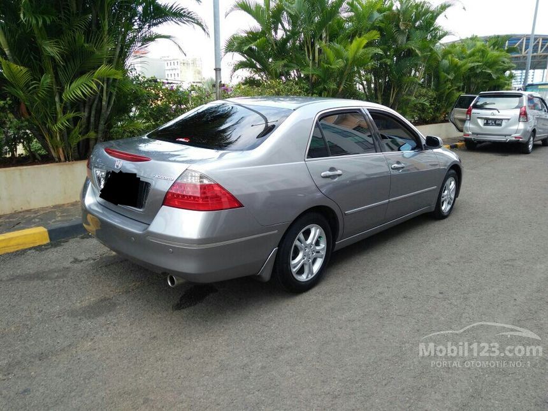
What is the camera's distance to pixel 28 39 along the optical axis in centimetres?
562

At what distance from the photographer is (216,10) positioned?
8.01m

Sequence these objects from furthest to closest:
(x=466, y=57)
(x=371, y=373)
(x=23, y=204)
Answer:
(x=466, y=57), (x=23, y=204), (x=371, y=373)

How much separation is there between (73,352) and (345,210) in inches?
91.7

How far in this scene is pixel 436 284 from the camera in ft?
12.7

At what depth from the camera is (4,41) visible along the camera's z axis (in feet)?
17.6

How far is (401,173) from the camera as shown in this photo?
14.9 ft

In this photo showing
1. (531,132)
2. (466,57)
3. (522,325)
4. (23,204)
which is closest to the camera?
(522,325)

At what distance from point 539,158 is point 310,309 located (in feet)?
34.9

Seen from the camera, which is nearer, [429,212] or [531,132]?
[429,212]

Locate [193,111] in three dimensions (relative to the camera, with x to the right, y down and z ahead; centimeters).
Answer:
(-79, -93, 440)

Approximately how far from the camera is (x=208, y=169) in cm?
293

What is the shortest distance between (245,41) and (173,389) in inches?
368

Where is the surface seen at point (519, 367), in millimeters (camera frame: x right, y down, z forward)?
(1508, 996, 2746)

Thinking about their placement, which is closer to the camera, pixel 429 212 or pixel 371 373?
pixel 371 373

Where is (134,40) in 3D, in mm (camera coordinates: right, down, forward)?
(-2010, -2383, 6441)

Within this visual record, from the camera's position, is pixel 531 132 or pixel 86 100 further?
pixel 531 132

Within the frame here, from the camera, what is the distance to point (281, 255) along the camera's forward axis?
11.0 feet

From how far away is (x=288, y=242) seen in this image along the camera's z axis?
338cm

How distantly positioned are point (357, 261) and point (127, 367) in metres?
2.46

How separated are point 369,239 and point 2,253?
3857mm

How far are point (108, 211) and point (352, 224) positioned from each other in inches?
82.0

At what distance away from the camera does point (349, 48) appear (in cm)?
1032
